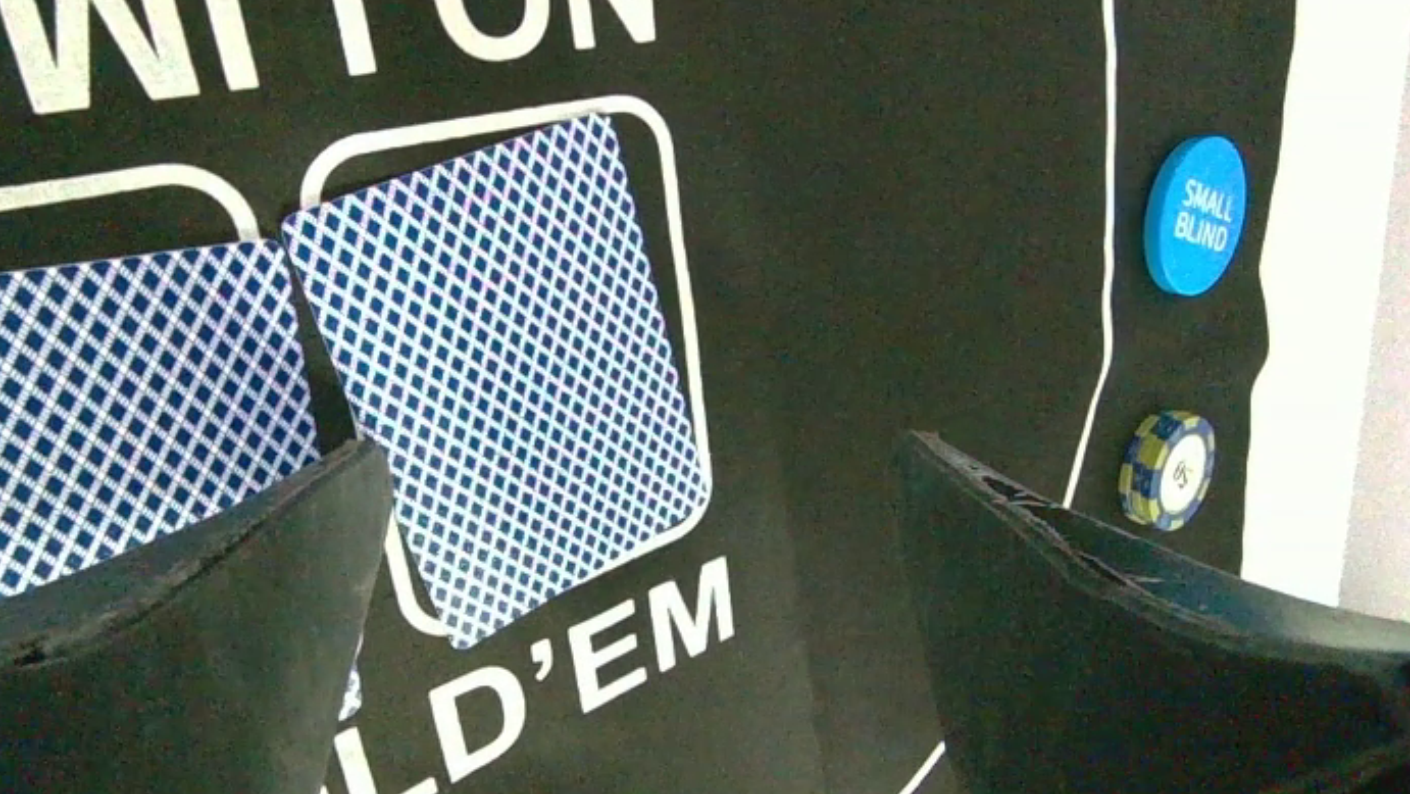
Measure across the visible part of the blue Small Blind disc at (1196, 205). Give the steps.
Physical size ≈ 5.1 cm
Opposite edges: (1196, 137), (1196, 294)
Size in pixels = 294 - 137 = 157 px
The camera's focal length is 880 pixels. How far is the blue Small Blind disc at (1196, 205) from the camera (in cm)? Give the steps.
Distance = focal length × physical size / size in pixels = 880 × 5.1 / 157 = 28.6 cm
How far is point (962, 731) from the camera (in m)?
0.114
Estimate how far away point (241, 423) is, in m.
0.141
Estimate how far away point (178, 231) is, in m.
0.131
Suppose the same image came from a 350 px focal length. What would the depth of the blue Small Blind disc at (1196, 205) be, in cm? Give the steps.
Distance = focal length × physical size / size in pixels = 350 × 5.1 / 157 = 11.4 cm
